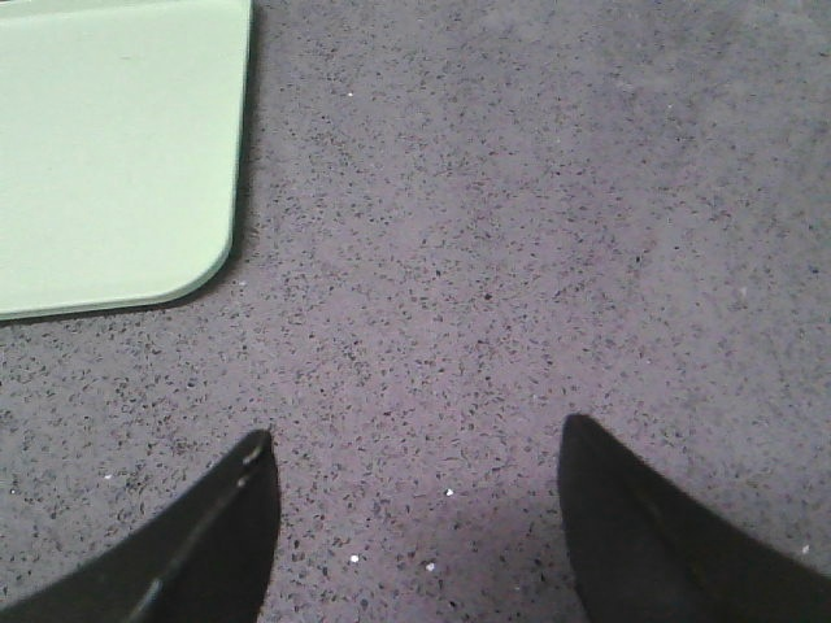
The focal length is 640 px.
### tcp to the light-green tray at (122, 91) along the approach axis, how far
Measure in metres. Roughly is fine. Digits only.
0.31

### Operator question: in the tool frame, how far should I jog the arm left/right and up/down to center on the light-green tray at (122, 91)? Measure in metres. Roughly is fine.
left 0.18, up 0.05

